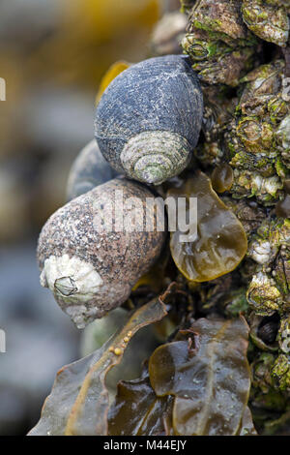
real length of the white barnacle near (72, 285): 1.1 centimetres
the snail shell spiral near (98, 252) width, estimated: 2.3 centimetres
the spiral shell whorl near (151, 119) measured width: 2.0 centimetres
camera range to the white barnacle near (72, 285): 9.4 centimetres
